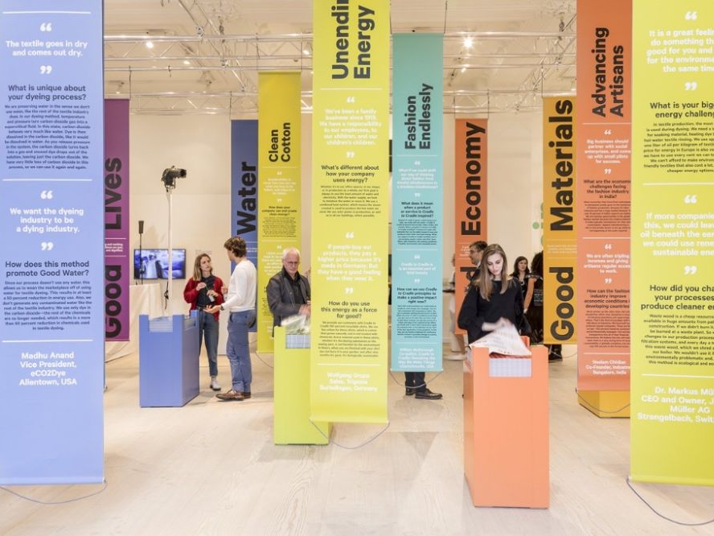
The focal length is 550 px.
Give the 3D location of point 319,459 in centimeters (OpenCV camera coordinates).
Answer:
(-27, 137, 389)

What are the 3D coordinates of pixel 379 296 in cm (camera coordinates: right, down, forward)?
(15, 18, 351)

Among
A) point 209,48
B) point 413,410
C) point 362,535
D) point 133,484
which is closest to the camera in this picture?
point 362,535

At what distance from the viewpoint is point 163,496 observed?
331 centimetres

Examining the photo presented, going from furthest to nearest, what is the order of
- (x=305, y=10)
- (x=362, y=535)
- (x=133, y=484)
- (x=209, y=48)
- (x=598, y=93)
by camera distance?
(x=209, y=48) > (x=305, y=10) > (x=598, y=93) > (x=133, y=484) > (x=362, y=535)

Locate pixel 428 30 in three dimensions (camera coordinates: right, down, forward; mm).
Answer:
(1086, -3616, 8275)

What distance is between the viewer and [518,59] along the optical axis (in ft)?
29.8

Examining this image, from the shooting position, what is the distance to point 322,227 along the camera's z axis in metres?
3.52

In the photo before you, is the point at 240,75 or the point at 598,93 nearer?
the point at 598,93

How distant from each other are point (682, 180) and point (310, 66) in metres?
8.31

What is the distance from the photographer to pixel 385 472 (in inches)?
144

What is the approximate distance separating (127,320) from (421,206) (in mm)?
3794

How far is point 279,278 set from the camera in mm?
5017

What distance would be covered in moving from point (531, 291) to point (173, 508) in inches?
228

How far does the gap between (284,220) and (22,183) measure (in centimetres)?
439

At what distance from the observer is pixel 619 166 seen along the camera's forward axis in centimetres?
430

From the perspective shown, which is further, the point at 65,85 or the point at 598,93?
the point at 598,93

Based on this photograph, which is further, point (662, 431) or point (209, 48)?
point (209, 48)

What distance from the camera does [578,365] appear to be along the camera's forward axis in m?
4.40

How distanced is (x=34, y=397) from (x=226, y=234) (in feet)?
25.7

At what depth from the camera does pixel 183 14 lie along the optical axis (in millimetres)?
7575

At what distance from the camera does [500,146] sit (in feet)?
34.0

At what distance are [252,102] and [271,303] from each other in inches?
273
